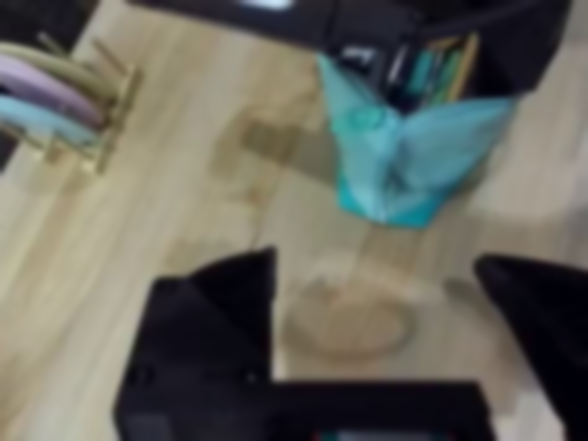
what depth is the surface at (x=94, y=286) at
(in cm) Roughly 42.5 cm
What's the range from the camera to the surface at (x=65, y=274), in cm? Roughly 43.6 cm
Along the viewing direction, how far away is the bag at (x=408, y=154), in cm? Roughly 31.8 cm
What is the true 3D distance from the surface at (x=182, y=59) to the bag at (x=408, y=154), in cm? Roughly 29.6 cm
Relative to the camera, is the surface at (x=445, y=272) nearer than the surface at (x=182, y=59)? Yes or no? Yes
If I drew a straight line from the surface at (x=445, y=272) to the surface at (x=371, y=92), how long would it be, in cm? Roughly 15.3 cm
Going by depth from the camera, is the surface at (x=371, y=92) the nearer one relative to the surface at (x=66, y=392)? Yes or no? Yes
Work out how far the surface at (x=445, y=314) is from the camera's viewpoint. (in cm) Roughly 35.3 cm
